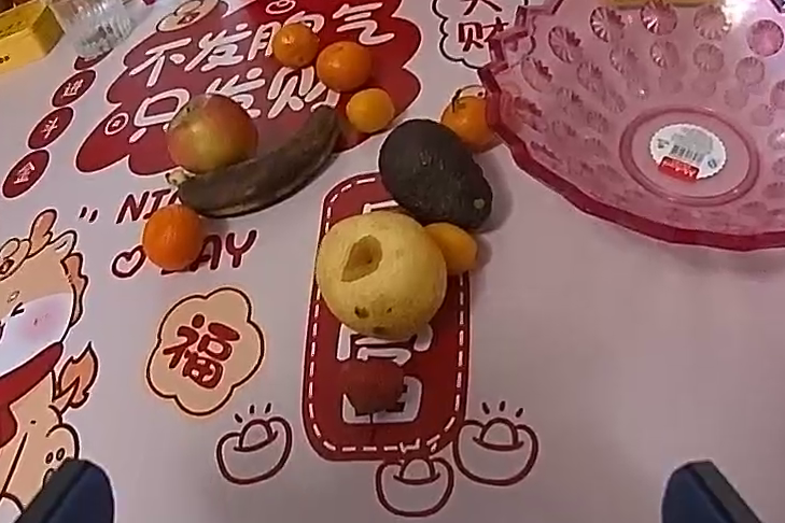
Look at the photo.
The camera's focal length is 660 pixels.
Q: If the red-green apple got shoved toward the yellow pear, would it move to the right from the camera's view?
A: yes
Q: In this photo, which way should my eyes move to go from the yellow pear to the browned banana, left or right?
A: left
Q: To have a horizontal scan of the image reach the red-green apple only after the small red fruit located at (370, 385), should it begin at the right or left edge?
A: right
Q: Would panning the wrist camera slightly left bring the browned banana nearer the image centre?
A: yes
